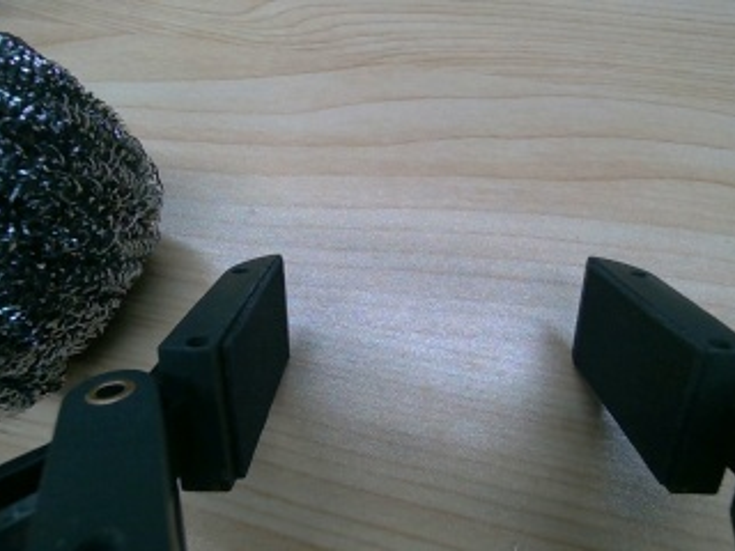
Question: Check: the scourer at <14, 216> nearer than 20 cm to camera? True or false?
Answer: true

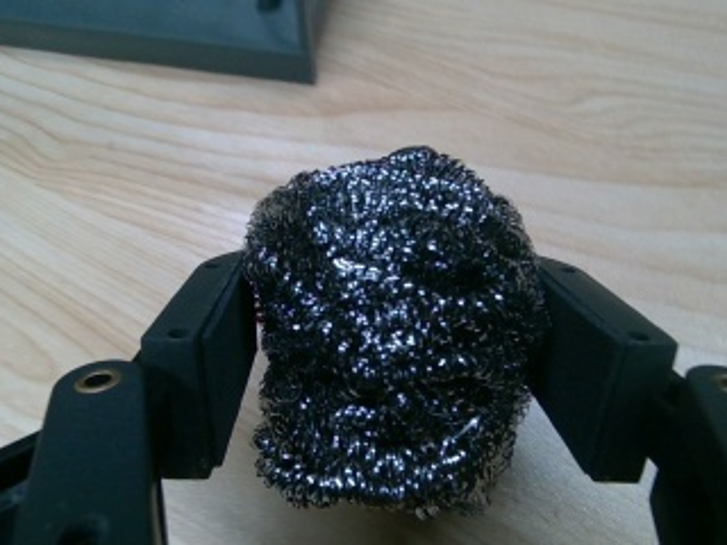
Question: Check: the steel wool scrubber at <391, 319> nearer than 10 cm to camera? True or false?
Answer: true

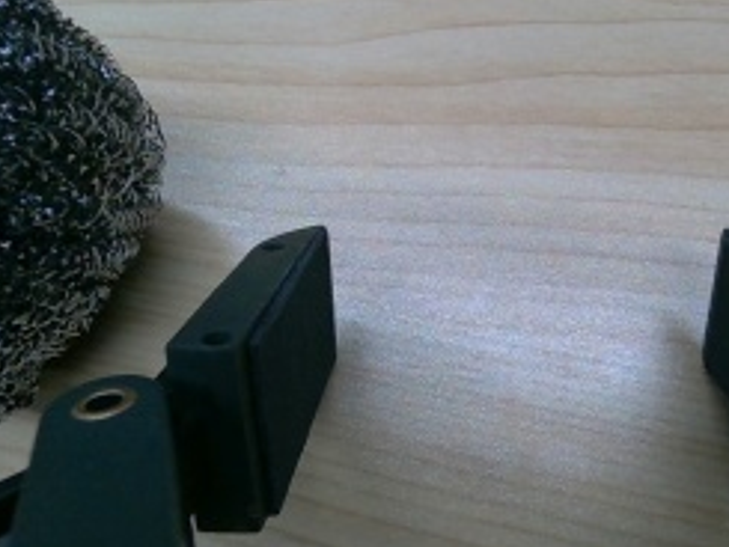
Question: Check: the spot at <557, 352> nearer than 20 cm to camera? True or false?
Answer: true

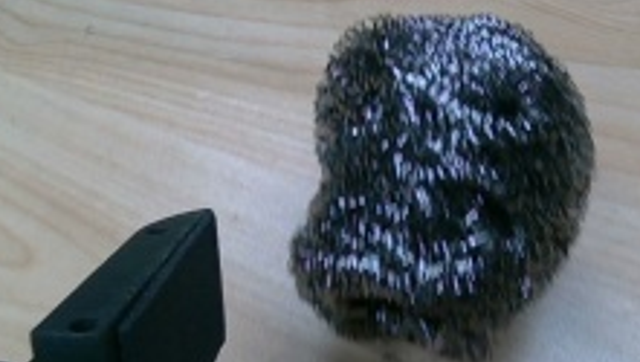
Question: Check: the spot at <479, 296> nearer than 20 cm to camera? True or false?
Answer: true

